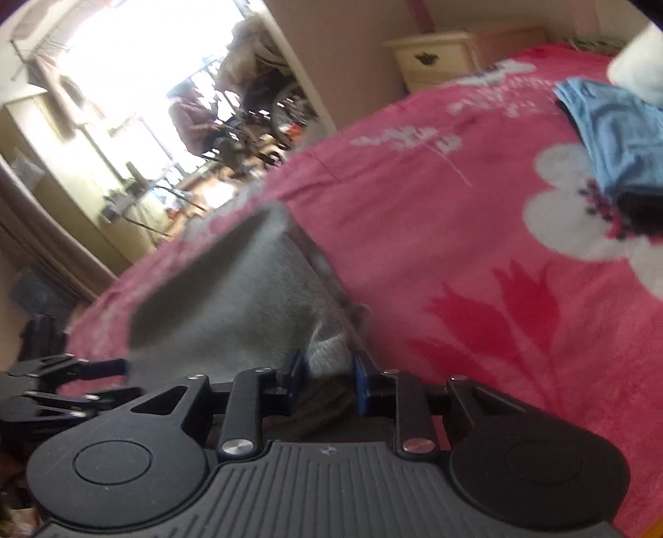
the surface at (256, 114) distance from viewpoint (metres) ... 1.65
the surface at (226, 136)/the surface at (352, 104) farther from lens ... surface at (226, 136)
farther from camera (the surface at (501, 135) vs the surface at (146, 241)) ... surface at (146, 241)
deeper object, the surface at (352, 267) vs the surface at (253, 29) ... surface at (253, 29)
estimated 3D distance, the surface at (352, 267) to the surface at (501, 135) (metres) ... 0.27
